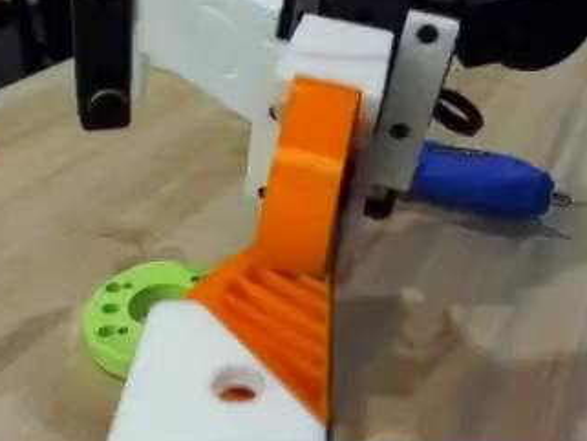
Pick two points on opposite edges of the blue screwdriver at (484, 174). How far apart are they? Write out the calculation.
True size ≈ 4.6 cm
Edge pixels: (477, 214), (488, 152)
Size in the image = sqrt((488 - 477)^2 + (214 - 152)^2) = 63 px
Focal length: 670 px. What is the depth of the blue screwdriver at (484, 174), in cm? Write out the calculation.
Distance from the camera = focal length * true size / size in the image = 670 * 4.6 / 63 = 48.9 cm
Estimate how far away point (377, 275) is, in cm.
44.9
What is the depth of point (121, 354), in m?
0.36
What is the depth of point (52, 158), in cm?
57.5
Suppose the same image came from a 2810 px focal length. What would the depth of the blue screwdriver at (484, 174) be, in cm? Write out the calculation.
Distance from the camera = focal length * true size / size in the image = 2810 * 4.6 / 63 = 205.2 cm
